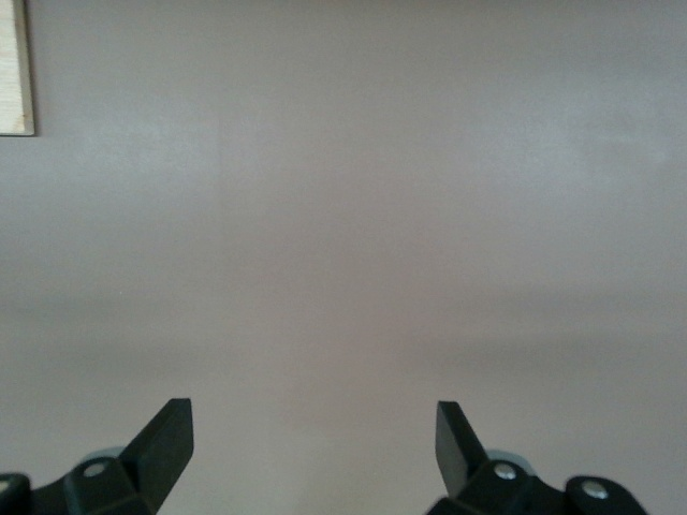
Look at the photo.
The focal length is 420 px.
Tell me how far into the scene the spot at 289,370 sits, measured from the camera. Round it. Don't use digits.
fifty-six centimetres
Not the pixel distance, the real one: how far is the spot at 142,143 from the spot at 589,37? Round it. Don't use digits.
fifty-seven centimetres
How far from the camera would you say the spot at 574,192 is? Round it. Don't use digits.
fifty-three centimetres
How far is the spot at 384,247 from where the picture was taken? Round it. Don't use digits.
fifty-four centimetres
